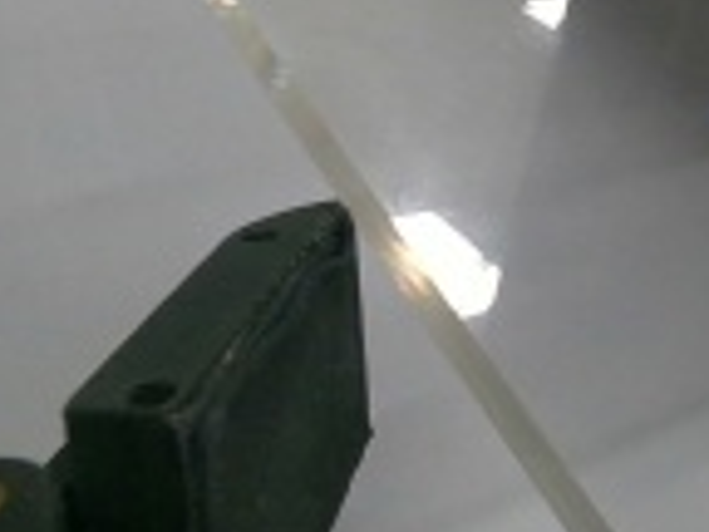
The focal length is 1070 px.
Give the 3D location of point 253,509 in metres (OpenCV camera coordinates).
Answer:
(-0.006, 0.016, 0.074)

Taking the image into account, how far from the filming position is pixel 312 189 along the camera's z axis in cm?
15.1

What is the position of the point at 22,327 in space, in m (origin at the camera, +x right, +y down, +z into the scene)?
(-0.037, 0.007, 0.135)

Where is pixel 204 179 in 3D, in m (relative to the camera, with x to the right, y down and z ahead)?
(-0.019, -0.012, 0.152)

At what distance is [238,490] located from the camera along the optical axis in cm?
7.2

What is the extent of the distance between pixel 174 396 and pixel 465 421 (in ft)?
0.243

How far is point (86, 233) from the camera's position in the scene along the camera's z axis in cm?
14.3

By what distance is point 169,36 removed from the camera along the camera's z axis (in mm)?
162

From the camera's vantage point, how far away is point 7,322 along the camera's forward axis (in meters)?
0.134

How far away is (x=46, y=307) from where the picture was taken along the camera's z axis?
0.137m

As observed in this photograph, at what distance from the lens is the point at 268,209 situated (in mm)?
150

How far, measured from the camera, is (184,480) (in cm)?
6.7

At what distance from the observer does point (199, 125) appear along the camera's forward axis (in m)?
0.156
